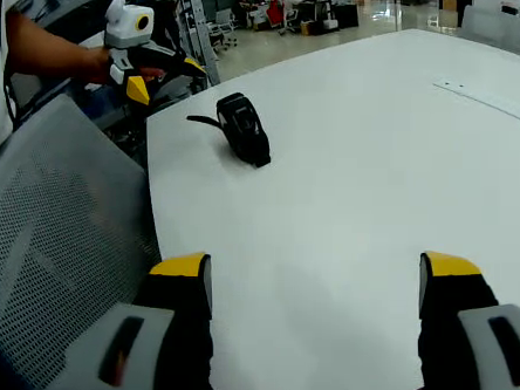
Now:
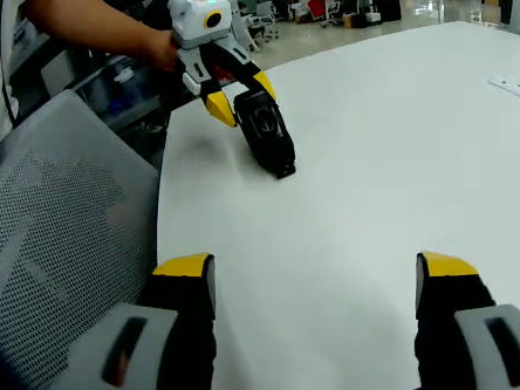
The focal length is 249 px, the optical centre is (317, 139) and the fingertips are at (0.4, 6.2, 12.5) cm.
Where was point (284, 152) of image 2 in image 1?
[261, 148]
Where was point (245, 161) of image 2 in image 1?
[225, 157]
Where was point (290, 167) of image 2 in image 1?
[266, 161]
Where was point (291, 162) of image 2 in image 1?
[267, 157]
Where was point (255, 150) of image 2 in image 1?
[236, 146]
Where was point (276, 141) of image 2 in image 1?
[255, 137]
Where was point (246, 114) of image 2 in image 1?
[229, 114]
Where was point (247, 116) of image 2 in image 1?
[230, 116]
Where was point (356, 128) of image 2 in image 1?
[319, 127]
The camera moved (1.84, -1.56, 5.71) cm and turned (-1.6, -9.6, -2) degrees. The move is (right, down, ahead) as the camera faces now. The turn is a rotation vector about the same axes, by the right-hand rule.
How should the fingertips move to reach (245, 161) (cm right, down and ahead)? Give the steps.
In image 1: (225, 157)
Lens distortion: too large to triangulate
Estimated depth ~ 31.9 cm
Right of the camera ~ -9.5 cm
Down from the camera ~ 2.9 cm
Offset = (right, down, depth) - fingertips = (-9.5, 2.9, 31.9) - (0.4, 6.2, 12.5) = (-9.9, -3.3, 19.4) cm
If I closed now, would that point be between the fingertips? no
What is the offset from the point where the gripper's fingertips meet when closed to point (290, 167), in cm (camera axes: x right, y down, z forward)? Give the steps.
In image 1: (266, 161)
Lens distortion: small
Without the rotation = (266, 161) rotated by (1.6, 9.6, 2) degrees = (308, 153)
Parallax in x = 308 - 290 = 18 px
Pixels from centre = 308 - 317 = -9 px
Depth = (focal length * move right - pixels from centre * move ahead) / parallax = (249 * 1.84 - (-9) * 5.71) / 18 = (458.16 - (-51.39)) / 18 = 509.55 / 18 = 28.3 cm
Right of the camera = (x - centre x) * depth / focal length = (290 - 317) * 28.3 / 249 = -3.1 cm
Down from the camera = (y - centre y) * depth / focal length = (167 - 139) * 28.3 / 249 = 3.2 cm
Offset = (right, down, depth) - fingertips = (-3.1, 3.2, 28.3) - (0.4, 6.2, 12.5) = (-3.5, -3.0, 15.8) cm
If I closed now, would that point be between the fingertips? no
